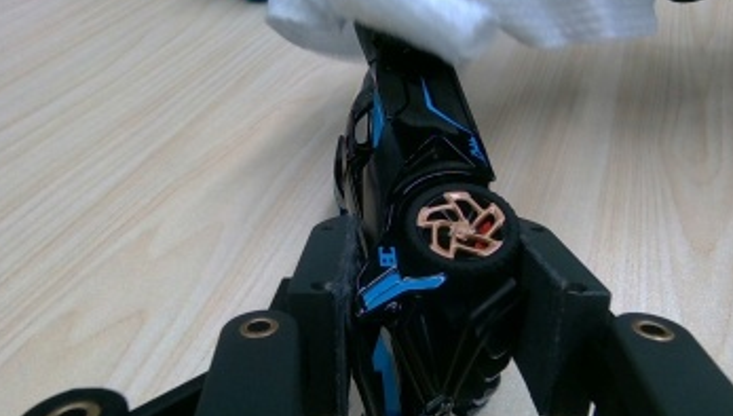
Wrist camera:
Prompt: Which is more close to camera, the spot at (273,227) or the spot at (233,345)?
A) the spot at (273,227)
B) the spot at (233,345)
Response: B

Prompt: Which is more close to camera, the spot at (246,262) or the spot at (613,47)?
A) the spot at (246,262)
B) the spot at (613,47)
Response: A

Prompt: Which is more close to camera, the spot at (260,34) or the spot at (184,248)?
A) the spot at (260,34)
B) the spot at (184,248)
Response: B

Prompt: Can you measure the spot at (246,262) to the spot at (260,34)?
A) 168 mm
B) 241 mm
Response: A

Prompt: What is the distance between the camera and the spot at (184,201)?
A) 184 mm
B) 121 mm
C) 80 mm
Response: A

